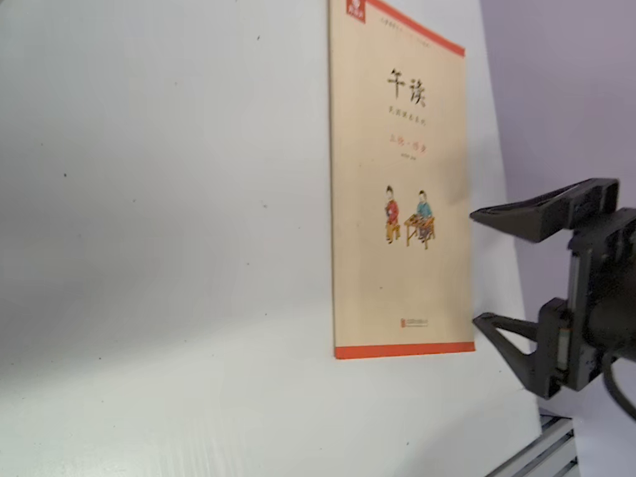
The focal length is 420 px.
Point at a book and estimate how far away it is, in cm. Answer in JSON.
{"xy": [398, 72], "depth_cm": 34.5}
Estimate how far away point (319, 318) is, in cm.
28.5
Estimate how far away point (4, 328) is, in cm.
18.6
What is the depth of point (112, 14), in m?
0.219
